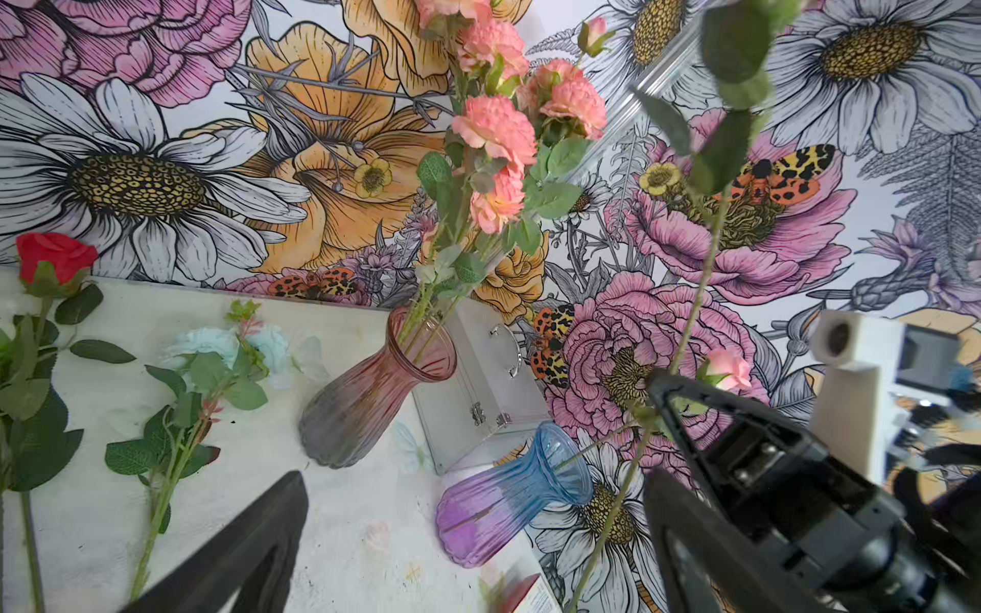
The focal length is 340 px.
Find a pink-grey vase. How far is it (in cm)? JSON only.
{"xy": [349, 414], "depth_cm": 41.7}
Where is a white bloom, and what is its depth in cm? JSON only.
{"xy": [110, 184], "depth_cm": 35.8}
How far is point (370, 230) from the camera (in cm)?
59.0
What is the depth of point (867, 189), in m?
0.47
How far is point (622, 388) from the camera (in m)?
0.63
